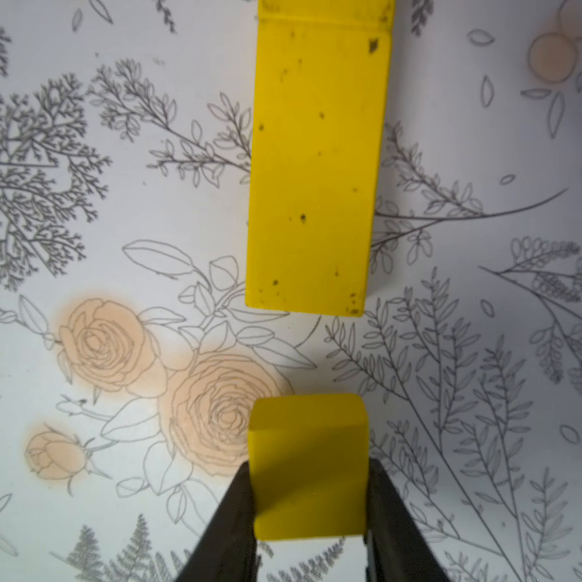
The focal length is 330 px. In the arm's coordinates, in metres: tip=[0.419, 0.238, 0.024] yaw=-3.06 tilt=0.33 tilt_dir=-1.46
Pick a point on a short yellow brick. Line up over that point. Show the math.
Short yellow brick: pixel (308, 483)
Going straight down, the gripper lands at: (309, 479)
Offset right in the image ~ 0.000 m
Offset up in the image ~ 0.007 m
Image right, in the arm's axes = (cos(yaw), sin(yaw)) = (cos(-3.06), sin(-3.06)) = (-0.997, -0.082)
Image up, in the arm's axes = (-sin(yaw), cos(yaw)) = (0.082, -0.997)
Move = offset right * image right + offset up * image up = 0.000 * (-0.997, -0.082) + 0.007 * (0.082, -0.997) = (0.001, -0.007) m
Target = tip + move = (0.419, 0.238) + (0.001, -0.007) = (0.420, 0.231) m
Distance to move = sqrt(0.001**2 + (-0.007)**2) = 0.007 m
Lined up before the move (within 0.02 m)? 0.007 < 0.02, so yes
